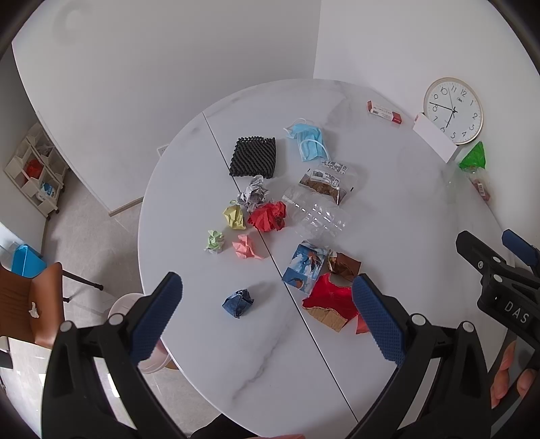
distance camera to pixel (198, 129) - 56.3 centimeters
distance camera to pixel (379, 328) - 7.8 centimeters
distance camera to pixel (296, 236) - 38.4 centimeters
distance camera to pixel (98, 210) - 134.1 centimeters
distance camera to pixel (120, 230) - 125.2 centimeters
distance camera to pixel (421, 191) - 44.8 centimeters
